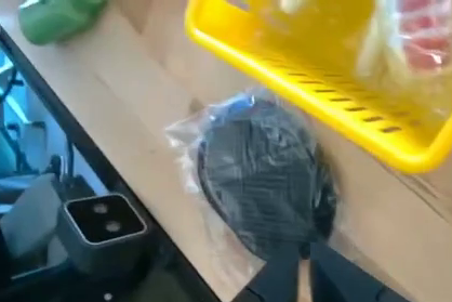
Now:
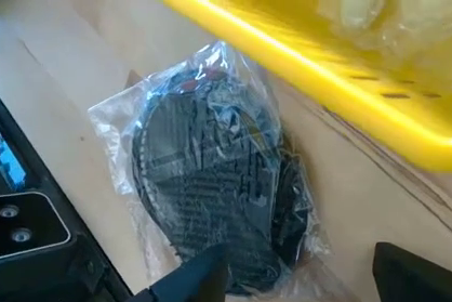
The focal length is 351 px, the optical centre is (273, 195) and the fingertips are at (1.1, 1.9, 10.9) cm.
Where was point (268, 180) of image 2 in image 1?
[308, 179]
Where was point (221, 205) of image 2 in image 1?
[272, 198]
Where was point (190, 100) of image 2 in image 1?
[247, 122]
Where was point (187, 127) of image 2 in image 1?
[244, 142]
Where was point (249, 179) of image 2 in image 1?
[294, 178]
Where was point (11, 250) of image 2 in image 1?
[107, 237]
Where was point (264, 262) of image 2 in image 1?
[307, 237]
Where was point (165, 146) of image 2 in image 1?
[227, 156]
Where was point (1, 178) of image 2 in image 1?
[83, 181]
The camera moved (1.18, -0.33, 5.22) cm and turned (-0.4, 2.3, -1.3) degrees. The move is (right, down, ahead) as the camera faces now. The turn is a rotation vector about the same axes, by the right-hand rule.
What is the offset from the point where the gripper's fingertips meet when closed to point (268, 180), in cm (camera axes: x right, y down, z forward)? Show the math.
Match in image 1: (308, 179)
Lens distortion: small
Without the rotation = (308, 179) rotated by (0.4, -2.3, 1.3) degrees = (294, 177)
Shift in x = 294 - 268 = 26 px
Pixels from centre = 294 - 273 = 21 px
Depth = (focal length * move right - pixels from centre * move ahead) / shift = (351 * 1.18 - 21 * 5.22) / 26 = (414.18 - 109.62) / 26 = 304.56 / 26 = 11.7 cm
Right of the camera = (x - centre x) * depth / focal length = (268 - 273) * 11.7 / 351 = -0.2 cm
Down from the camera = (y - centre y) * depth / focal length = (180 - 195) * 11.7 / 351 = -0.5 cm
From the fingertips = (right, down, depth) - fingertips = (-0.2, -0.5, 11.7) - (1.1, 1.9, 10.9) = (-1.3, -2.4, 0.8) cm
Between the fingers? no
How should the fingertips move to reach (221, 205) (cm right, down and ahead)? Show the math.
Match in image 1: (272, 198)
Lens distortion: small
Without the rotation = (272, 198) rotated by (0.4, -2.3, 1.3) degrees = (258, 195)
Shift in x = 258 - 221 = 37 px
Pixels from centre = 258 - 273 = -15 px
Depth = (focal length * move right - pixels from centre * move ahead) / shift = (351 * 1.18 - (-15) * 5.22) / 37 = (414.18 - (-78.3)) / 37 = 492.48 / 37 = 13.3 cm
Right of the camera = (x - centre x) * depth / focal length = (221 - 273) * 13.3 / 351 = -2.0 cm
Down from the camera = (y - centre y) * depth / focal length = (205 - 195) * 13.3 / 351 = 0.4 cm
From the fingertips = (right, down, depth) - fingertips = (-2.0, 0.4, 13.3) - (1.1, 1.9, 10.9) = (-3.1, -1.5, 2.4) cm
Between the fingers? no
